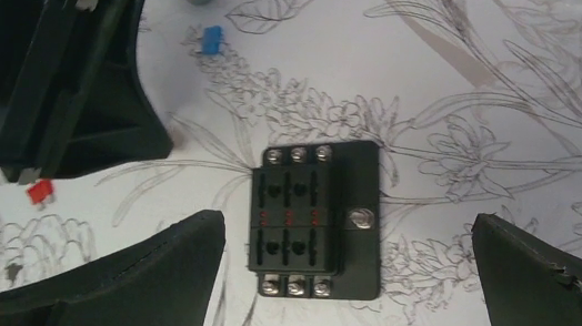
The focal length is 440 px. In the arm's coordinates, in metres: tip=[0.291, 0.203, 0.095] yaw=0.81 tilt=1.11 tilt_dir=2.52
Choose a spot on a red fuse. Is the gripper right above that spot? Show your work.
Red fuse: at (41, 194)
Spot straight below the gripper: (391, 237)
Error right in the image ~ -0.258 m
Error up in the image ~ 0.036 m
Image right, in the arm's axes = (cos(yaw), sin(yaw)) = (cos(0.81), sin(0.81)) = (0.689, 0.724)
Image up, in the arm's axes = (-sin(yaw), cos(yaw)) = (-0.724, 0.689)
Move = error right * image right + error up * image up = -0.258 * (0.689, 0.724) + 0.036 * (-0.724, 0.689) = (-0.204, -0.162) m
Goal = tip + move = (0.291, 0.203) + (-0.204, -0.162) = (0.087, 0.041) m
Length of the move = sqrt((-0.204)**2 + (-0.162)**2) = 0.260 m
Lined up (within 0.02 m)? 0.260 >= 0.02, so no
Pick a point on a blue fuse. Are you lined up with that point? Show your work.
Blue fuse: at (211, 40)
Spot straight below the gripper: (391, 237)
Error right in the image ~ -0.117 m
Error up in the image ~ 0.132 m
Image right, in the arm's axes = (cos(yaw), sin(yaw)) = (cos(0.81), sin(0.81)) = (0.689, 0.724)
Image up, in the arm's axes = (-sin(yaw), cos(yaw)) = (-0.724, 0.689)
Move = error right * image right + error up * image up = -0.117 * (0.689, 0.724) + 0.132 * (-0.724, 0.689) = (-0.176, 0.006) m
Goal = tip + move = (0.291, 0.203) + (-0.176, 0.006) = (0.115, 0.209) m
Length of the move = sqrt((-0.176)**2 + 0.006**2) = 0.176 m
Lined up (within 0.02 m)? 0.176 >= 0.02, so no
